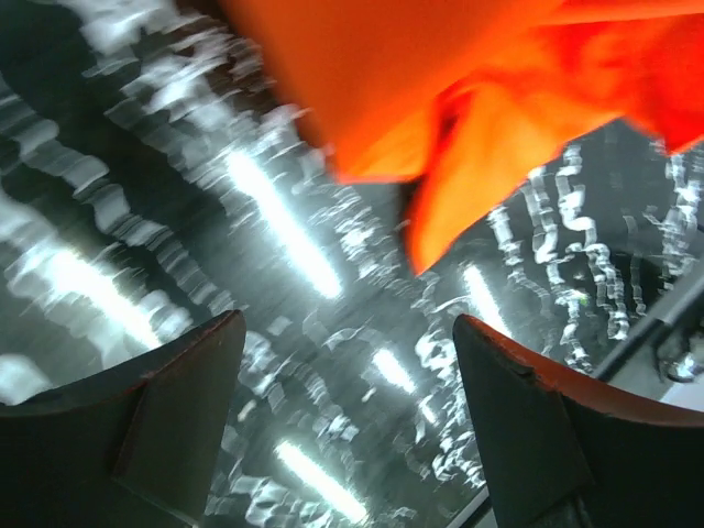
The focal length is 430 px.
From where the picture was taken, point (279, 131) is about 22.8 centimetres away.
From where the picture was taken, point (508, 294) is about 35.3 centimetres away.
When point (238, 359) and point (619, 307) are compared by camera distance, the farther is point (619, 307).
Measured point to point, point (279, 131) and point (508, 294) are 22.9 centimetres apart.
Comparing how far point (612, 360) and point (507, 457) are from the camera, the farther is point (612, 360).
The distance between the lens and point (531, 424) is 8.5 centimetres.
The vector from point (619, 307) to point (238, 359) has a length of 43.4 centimetres.
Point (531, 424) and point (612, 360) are 46.1 centimetres apart.
